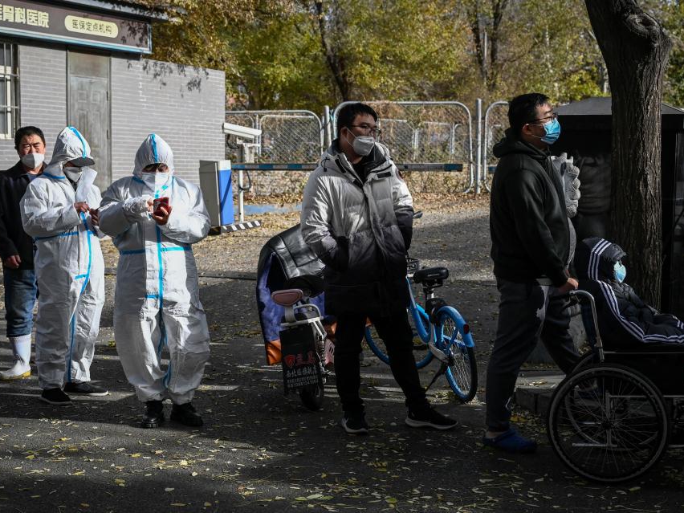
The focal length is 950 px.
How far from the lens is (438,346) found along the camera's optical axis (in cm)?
648

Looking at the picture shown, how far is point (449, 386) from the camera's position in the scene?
21.8ft

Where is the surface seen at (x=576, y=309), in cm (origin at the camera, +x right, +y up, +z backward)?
(167, -38, -674)

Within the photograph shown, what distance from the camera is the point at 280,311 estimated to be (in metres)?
6.47

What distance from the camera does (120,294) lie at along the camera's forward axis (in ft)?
18.8

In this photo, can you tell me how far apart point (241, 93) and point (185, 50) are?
18173 mm

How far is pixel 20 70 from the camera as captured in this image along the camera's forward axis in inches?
613

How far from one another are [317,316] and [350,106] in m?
1.50

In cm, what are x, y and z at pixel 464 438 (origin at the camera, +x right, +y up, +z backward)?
(71, -106, -549)

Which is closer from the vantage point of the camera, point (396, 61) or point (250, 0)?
point (250, 0)

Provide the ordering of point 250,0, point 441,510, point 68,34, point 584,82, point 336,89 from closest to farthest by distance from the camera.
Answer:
point 441,510 → point 68,34 → point 250,0 → point 336,89 → point 584,82

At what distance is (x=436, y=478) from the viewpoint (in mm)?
4801

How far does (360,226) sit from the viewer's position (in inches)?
217

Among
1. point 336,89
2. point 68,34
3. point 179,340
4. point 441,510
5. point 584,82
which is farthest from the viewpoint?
point 584,82

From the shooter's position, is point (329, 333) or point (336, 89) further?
point (336, 89)

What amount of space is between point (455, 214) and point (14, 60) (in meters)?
8.35

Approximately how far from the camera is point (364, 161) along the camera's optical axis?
5642 mm

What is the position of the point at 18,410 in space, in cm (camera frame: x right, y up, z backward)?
(-213, -101, -620)

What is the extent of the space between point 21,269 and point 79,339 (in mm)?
928

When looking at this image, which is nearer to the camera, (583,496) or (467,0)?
(583,496)

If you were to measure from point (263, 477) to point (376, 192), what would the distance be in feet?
5.83

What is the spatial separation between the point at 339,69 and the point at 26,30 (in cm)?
1791

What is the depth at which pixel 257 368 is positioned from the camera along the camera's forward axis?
737cm
